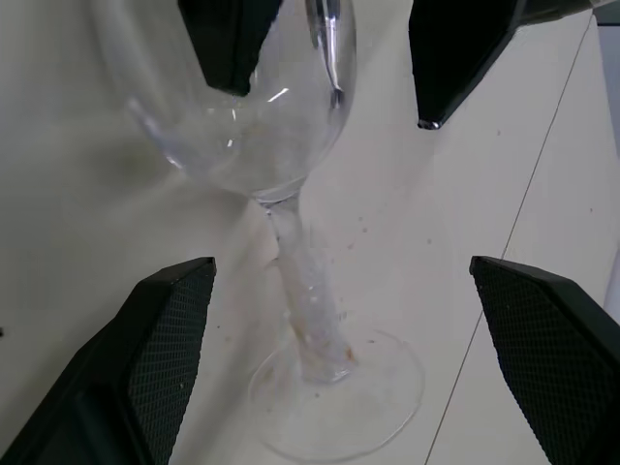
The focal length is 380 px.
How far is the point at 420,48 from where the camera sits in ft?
0.335

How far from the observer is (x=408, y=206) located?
244 mm

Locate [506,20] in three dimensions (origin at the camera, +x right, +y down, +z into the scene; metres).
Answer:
(0.046, -0.048, 0.085)

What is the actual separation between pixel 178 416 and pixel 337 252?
5.22 inches

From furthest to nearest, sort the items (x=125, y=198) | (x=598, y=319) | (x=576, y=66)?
1. (x=576, y=66)
2. (x=125, y=198)
3. (x=598, y=319)

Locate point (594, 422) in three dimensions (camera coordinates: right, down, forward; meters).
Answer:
(0.046, 0.030, 0.060)

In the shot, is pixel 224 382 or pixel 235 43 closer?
pixel 235 43

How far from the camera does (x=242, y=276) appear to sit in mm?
160

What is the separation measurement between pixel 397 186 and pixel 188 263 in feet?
0.546

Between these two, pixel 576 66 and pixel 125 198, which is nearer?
pixel 125 198

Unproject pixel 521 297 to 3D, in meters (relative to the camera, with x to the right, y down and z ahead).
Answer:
(0.046, 0.014, 0.080)

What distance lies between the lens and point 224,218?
0.149 metres

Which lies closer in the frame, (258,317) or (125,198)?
(125,198)

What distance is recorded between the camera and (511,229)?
0.369 meters

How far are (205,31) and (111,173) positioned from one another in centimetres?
6.6

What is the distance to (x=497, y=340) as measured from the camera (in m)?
0.090

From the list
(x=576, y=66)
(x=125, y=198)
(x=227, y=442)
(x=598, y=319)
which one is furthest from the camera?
(x=576, y=66)

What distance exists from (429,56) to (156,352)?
3.81 inches

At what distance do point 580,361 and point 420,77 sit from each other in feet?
0.254

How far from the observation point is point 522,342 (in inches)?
3.10

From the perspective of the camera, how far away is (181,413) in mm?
77

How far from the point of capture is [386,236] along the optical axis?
0.229 meters

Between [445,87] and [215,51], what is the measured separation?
0.195 ft
